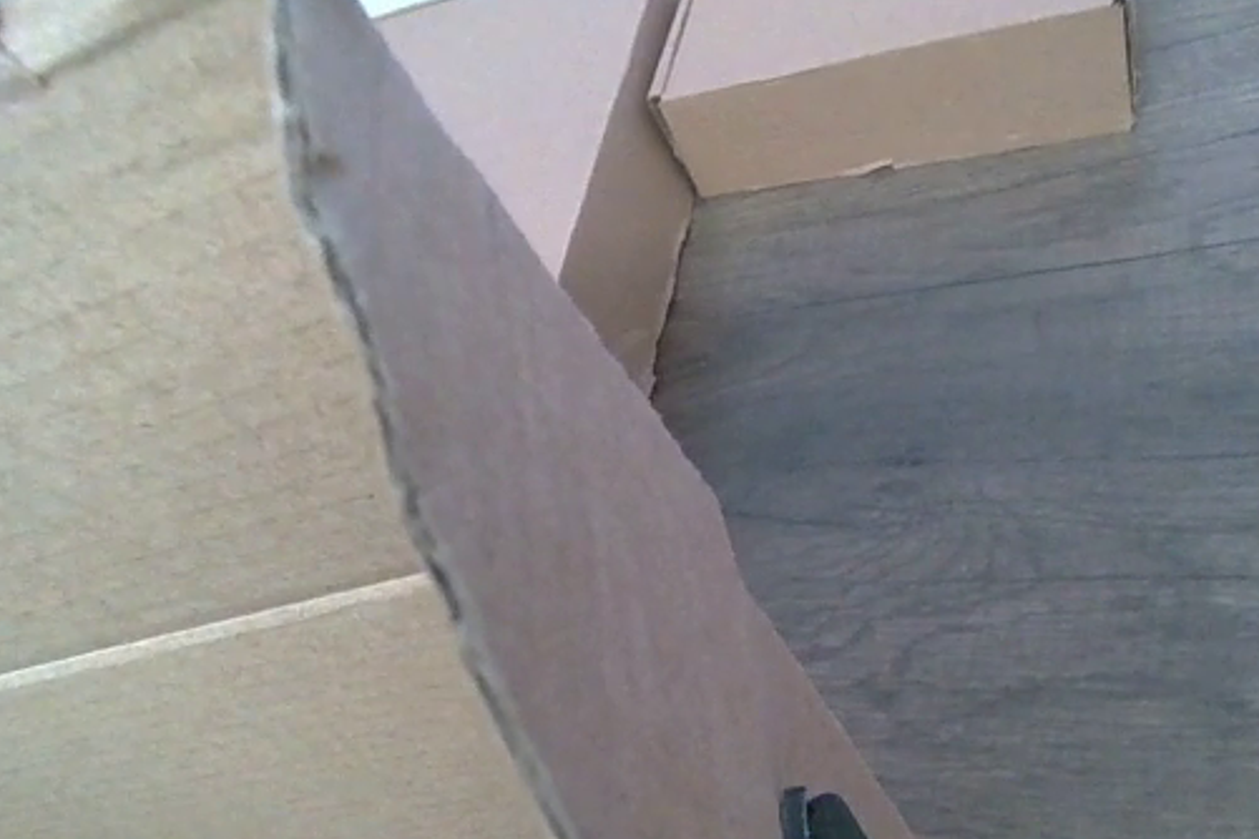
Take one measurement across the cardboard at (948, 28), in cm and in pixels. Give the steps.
True size: about 18.3 cm
Endpoints: (656, 73), (1130, 1)
Size in the image = sqrt((1130 - 656)^2 + (73 - 1)^2) = 479 px
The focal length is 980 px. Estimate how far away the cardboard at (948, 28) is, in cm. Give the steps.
Depth = focal length * true size / size in the image = 980 * 18.3 / 479 = 37.4 cm
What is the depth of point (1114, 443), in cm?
30.3
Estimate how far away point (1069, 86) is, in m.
0.35
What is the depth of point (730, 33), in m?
0.40
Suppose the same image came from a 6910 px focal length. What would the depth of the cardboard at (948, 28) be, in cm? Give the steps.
Depth = focal length * true size / size in the image = 6910 * 18.3 / 479 = 264.0 cm
